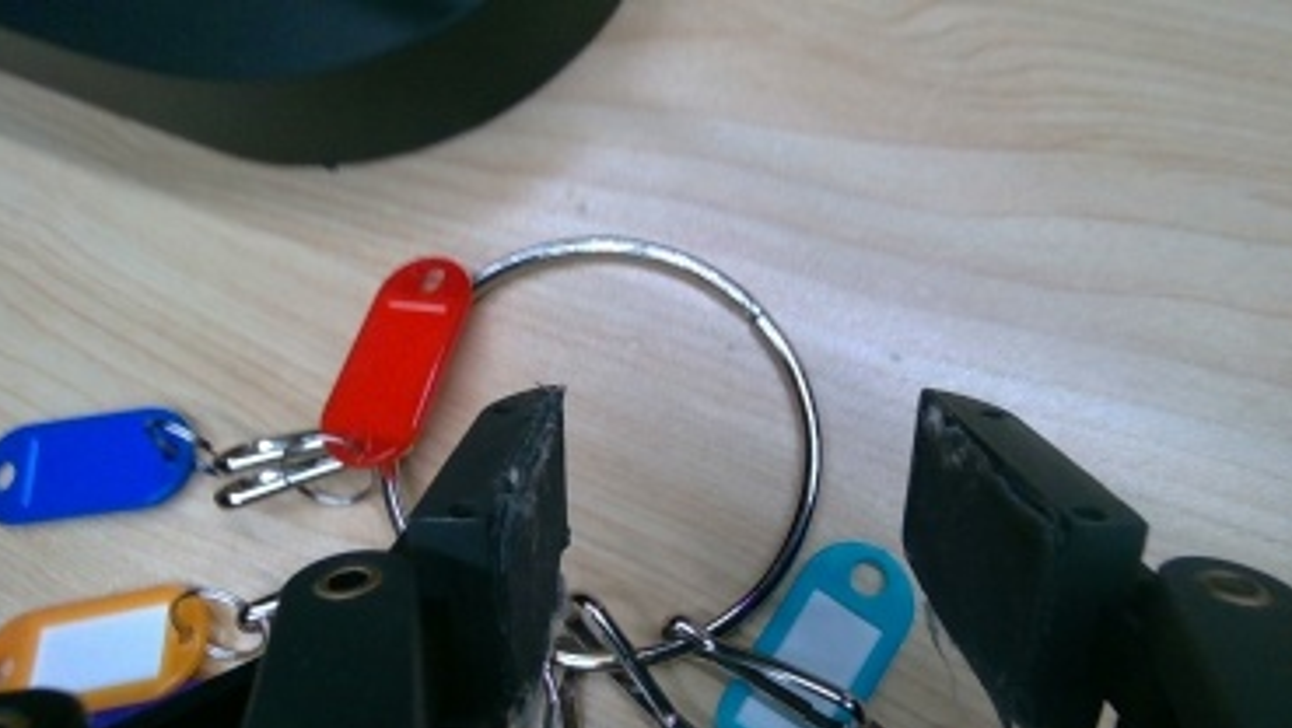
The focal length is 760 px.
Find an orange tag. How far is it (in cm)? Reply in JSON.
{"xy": [110, 649], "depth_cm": 14.4}
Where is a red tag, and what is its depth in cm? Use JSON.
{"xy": [421, 306], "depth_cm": 15.5}
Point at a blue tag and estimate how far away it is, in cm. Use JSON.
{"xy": [106, 463], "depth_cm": 15.4}
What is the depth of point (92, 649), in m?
0.144
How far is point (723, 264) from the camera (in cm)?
16.1
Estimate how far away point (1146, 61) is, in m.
0.166
